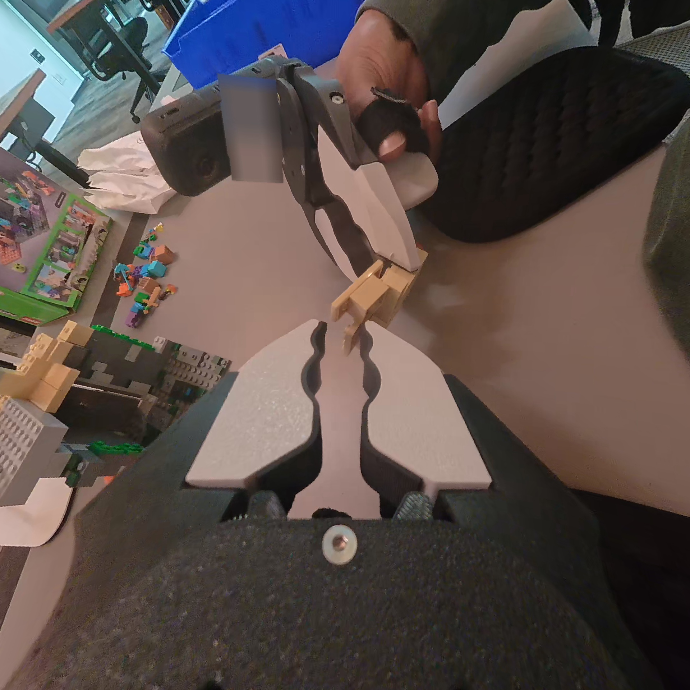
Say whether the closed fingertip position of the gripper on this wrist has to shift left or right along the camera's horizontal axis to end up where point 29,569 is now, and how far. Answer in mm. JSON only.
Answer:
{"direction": "left", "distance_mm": 291}

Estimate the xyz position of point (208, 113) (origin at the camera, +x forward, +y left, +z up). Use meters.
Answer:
(0.169, 0.080, 0.136)

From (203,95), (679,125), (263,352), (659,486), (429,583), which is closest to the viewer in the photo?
(429,583)

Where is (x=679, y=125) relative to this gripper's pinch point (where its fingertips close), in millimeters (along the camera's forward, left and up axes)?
(53, -228, 139)

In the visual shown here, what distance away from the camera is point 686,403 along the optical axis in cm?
14.6

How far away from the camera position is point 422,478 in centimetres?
6.4

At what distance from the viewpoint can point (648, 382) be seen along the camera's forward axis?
15.5 cm

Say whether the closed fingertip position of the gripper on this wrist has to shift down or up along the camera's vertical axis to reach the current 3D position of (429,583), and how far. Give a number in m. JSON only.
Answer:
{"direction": "down", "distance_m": 0.046}

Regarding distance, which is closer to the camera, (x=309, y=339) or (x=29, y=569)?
(x=309, y=339)

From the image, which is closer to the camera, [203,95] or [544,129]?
[203,95]

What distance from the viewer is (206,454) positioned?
6.8 centimetres

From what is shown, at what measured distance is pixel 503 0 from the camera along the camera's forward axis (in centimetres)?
19.0

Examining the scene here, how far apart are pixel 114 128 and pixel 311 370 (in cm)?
453.1

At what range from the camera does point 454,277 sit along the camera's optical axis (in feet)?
0.72

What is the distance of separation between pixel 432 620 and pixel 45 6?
4283mm

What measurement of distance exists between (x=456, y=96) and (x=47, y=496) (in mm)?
578

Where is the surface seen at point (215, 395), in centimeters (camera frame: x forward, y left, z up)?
(8.4, 3.8, -1.5)

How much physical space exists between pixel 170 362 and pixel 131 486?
0.28 metres

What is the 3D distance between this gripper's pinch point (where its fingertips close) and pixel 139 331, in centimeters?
31.8

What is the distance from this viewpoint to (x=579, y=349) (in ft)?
0.57

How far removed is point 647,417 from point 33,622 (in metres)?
0.47

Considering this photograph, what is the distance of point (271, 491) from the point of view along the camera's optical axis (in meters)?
0.07

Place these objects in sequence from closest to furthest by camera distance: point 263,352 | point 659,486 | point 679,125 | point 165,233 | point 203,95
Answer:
1. point 263,352
2. point 659,486
3. point 203,95
4. point 679,125
5. point 165,233

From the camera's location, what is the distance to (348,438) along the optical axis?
20.5 centimetres

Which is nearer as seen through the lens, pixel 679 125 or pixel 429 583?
pixel 429 583

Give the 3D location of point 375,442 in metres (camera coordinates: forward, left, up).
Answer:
(0.072, -0.007, -0.024)

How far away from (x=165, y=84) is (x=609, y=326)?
1046 mm
